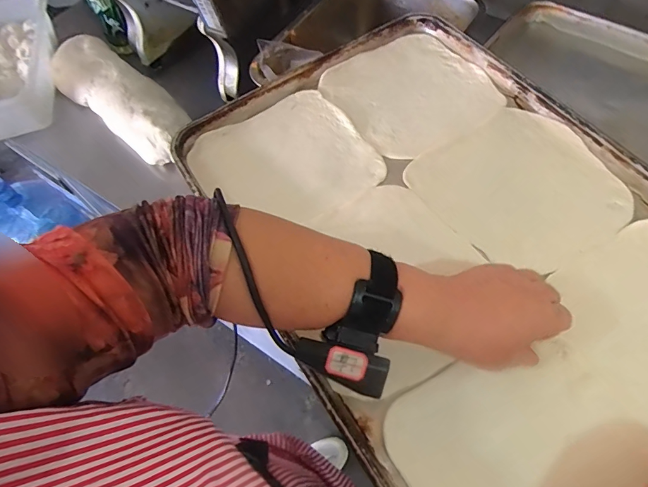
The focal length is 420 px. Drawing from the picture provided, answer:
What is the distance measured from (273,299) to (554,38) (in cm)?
62.2

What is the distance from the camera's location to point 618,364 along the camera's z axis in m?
0.371

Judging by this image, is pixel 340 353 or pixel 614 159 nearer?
pixel 340 353

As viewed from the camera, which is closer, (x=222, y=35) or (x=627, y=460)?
(x=627, y=460)

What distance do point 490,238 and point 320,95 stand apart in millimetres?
279

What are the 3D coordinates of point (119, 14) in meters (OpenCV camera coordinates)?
(-0.387, -0.432, 0.793)

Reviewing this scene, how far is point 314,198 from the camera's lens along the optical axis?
0.468 meters

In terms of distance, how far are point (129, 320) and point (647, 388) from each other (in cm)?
41.4

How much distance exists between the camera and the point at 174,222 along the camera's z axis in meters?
0.279

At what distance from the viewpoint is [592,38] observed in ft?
2.052

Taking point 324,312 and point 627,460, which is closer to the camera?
point 324,312

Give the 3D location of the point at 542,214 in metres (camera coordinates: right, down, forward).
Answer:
(0.230, -0.030, 0.442)

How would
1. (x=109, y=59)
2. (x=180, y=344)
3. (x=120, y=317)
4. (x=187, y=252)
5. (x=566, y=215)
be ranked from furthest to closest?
(x=180, y=344) → (x=109, y=59) → (x=566, y=215) → (x=187, y=252) → (x=120, y=317)

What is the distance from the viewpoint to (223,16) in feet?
2.076

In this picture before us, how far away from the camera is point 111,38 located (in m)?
0.869

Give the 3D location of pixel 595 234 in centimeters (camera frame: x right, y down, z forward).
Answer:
(27.6, -0.9, 42.8)

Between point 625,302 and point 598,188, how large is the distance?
0.414 ft

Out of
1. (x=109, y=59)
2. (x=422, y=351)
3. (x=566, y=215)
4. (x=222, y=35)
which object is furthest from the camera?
(x=109, y=59)

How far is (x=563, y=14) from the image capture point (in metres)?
0.626

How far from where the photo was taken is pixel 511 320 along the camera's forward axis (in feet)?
1.022

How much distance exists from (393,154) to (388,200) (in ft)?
0.220

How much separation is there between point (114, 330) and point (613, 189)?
0.489 meters

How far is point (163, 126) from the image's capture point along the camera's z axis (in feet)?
2.369
